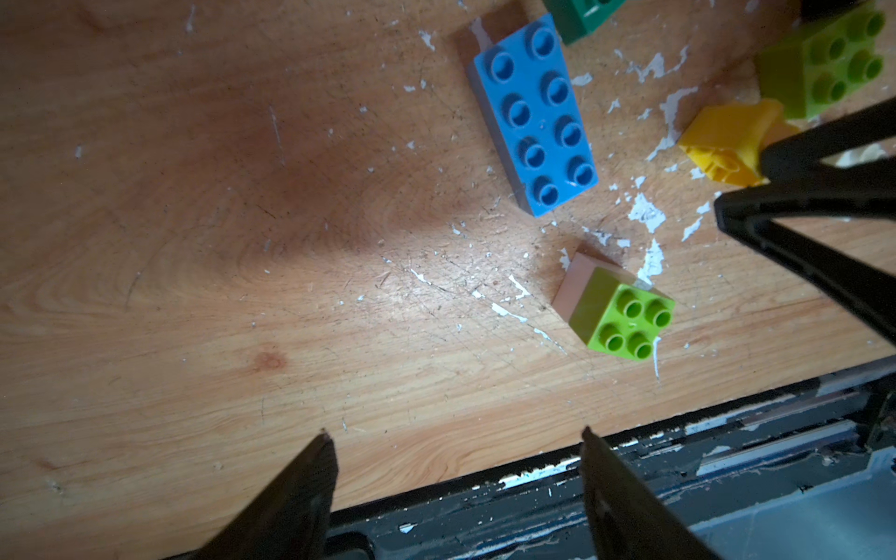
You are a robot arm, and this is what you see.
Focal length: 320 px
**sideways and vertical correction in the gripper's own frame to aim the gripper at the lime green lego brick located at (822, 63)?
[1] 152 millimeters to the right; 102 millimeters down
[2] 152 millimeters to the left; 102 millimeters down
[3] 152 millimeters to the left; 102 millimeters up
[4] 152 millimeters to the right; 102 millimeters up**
[4]

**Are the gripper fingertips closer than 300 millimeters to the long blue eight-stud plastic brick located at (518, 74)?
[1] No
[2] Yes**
[2]

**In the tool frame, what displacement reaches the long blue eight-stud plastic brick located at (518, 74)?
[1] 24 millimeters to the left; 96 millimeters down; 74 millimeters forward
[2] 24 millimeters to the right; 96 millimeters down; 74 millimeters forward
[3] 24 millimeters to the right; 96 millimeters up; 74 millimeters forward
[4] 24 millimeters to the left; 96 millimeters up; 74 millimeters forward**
[3]

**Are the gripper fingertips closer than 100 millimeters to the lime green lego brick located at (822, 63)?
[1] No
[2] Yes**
[1]

